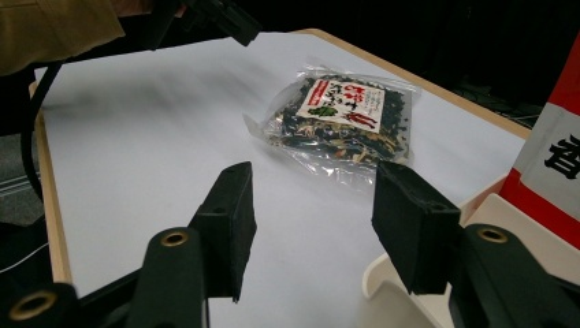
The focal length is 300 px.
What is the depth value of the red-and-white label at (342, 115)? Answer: 0.361 m
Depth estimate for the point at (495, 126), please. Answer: 0.410 m
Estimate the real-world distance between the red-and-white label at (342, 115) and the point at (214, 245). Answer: 0.312 m
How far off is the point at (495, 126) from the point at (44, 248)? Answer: 0.593 m
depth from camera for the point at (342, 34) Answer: 1.533 m
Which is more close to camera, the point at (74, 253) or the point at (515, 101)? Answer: the point at (74, 253)
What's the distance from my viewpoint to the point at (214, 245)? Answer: 0.071 m
